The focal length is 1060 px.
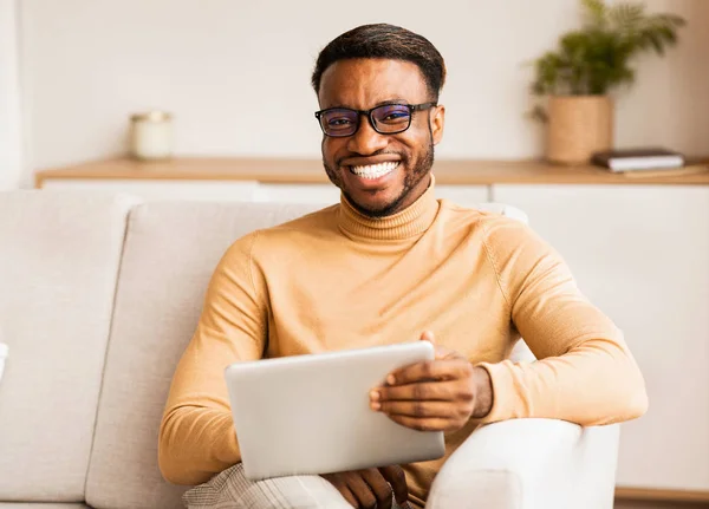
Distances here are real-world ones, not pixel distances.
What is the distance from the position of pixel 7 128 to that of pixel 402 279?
209cm

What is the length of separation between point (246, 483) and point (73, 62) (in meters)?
2.34

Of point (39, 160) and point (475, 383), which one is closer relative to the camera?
point (475, 383)

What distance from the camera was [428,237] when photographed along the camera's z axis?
6.17 ft

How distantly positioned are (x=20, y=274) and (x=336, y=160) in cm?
74

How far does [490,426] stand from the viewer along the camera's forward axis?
1541mm

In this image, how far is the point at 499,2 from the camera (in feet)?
10.7

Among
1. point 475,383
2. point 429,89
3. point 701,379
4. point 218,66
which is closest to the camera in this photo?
point 475,383

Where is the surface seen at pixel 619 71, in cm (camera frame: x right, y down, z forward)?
(79, -54, 315)

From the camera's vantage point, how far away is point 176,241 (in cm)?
214

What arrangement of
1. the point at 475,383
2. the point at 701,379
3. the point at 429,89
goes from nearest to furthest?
the point at 475,383
the point at 429,89
the point at 701,379

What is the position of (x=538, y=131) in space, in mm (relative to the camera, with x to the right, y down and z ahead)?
(574, -384, 3316)

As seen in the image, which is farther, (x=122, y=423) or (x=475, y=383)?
(x=122, y=423)

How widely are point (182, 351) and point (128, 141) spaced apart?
1652mm

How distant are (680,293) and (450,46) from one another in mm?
1044

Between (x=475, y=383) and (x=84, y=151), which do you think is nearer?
(x=475, y=383)

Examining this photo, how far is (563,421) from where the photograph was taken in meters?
1.61

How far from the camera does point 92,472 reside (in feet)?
6.55

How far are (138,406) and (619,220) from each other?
1469 mm

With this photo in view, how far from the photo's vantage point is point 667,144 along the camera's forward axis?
3250mm

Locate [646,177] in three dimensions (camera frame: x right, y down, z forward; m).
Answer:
(0.79, -0.21, 2.86)

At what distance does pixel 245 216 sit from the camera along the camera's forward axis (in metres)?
2.15

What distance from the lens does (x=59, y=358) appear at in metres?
2.08
